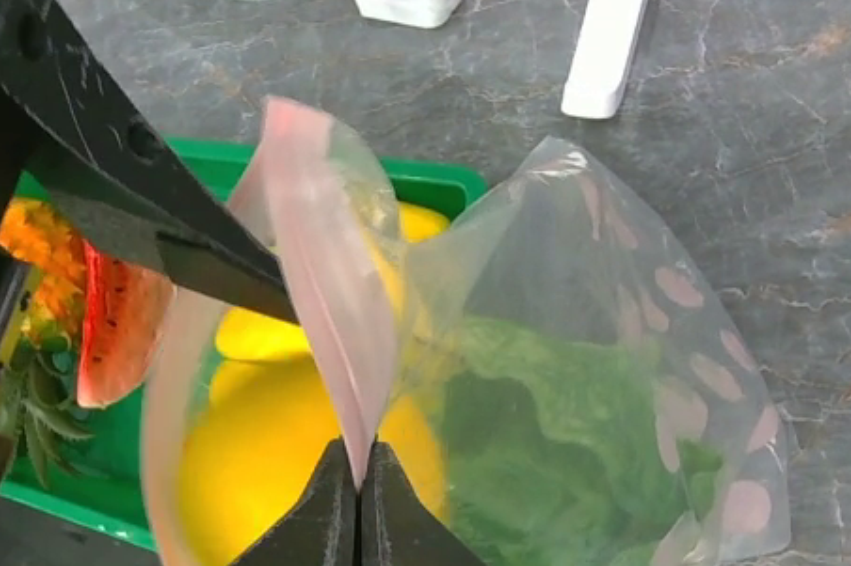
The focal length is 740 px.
the white slider @ (594,89) separation from fingertips	33cm.
